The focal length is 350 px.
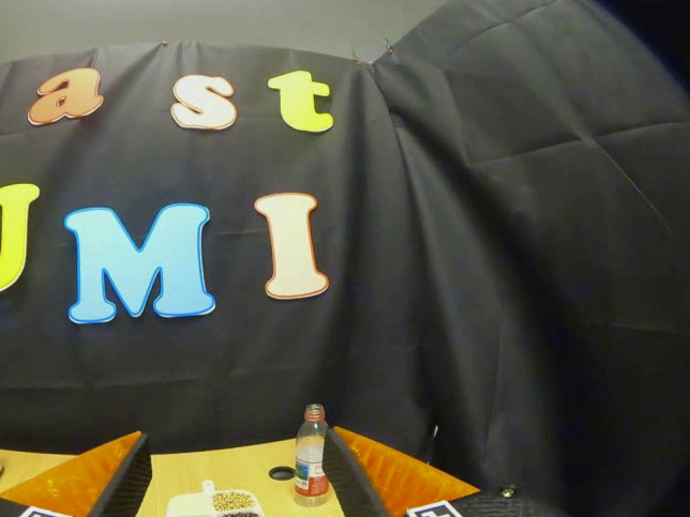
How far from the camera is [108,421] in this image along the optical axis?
0.566m

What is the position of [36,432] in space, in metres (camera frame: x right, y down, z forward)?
(-0.692, 0.474, 0.460)

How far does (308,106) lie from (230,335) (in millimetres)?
811

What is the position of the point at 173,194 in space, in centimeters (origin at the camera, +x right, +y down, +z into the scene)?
(-40.0, -18.6, 73.9)

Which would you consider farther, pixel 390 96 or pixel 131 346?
pixel 390 96

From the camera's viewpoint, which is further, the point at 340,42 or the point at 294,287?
the point at 340,42

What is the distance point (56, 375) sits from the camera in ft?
1.718

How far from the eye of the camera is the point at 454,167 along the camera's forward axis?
0.880m

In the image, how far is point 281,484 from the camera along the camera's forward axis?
484mm

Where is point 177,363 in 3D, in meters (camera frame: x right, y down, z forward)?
(-0.370, 0.272, 0.675)

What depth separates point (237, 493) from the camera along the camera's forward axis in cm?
42.5

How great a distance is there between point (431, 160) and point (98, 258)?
92.8 cm

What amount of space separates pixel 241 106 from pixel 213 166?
25.6 cm

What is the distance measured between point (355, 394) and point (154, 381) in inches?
19.86

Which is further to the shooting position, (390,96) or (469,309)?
(390,96)

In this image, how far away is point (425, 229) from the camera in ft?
2.926

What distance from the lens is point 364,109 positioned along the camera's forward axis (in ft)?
3.443

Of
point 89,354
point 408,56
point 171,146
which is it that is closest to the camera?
point 89,354

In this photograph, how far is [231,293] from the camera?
0.769 m

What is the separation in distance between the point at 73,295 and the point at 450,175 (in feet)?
3.298

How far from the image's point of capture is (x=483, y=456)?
0.614 meters

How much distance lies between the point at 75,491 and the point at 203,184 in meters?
0.826

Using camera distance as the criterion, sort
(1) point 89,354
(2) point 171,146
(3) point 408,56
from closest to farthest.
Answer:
(1) point 89,354
(2) point 171,146
(3) point 408,56
